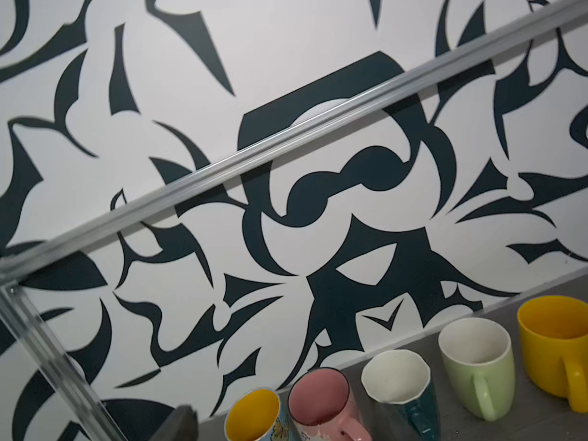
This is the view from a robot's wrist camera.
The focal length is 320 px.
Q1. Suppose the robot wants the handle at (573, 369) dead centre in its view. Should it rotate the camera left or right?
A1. Right.

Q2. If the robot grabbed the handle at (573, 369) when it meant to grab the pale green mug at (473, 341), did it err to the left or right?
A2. Right.

